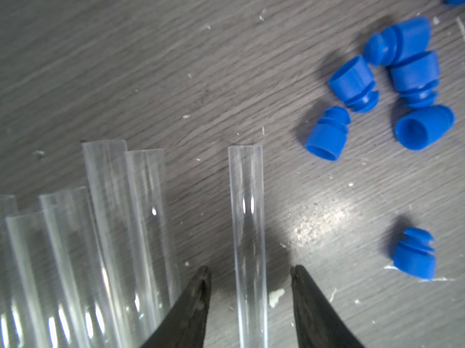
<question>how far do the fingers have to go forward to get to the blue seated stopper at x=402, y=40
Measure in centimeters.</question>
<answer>3.1 cm</answer>
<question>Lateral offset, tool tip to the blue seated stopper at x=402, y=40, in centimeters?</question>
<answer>6.4 cm right</answer>
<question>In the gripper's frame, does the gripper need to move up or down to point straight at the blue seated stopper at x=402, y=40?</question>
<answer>up</answer>
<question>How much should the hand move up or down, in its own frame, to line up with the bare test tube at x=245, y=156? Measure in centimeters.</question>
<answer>5.1 cm up</answer>
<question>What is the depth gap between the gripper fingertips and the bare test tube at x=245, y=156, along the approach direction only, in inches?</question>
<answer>0.9 in</answer>
